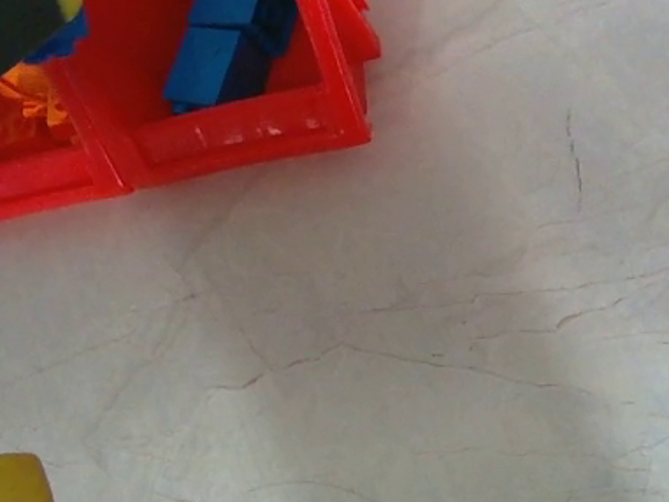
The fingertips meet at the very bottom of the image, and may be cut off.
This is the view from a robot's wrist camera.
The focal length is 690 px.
the bins near (x=248, y=130) forward separation from the fingertips along the tool axis:
8.5 inches
left/right shift for the bins near (x=248, y=130):
2.3 inches left
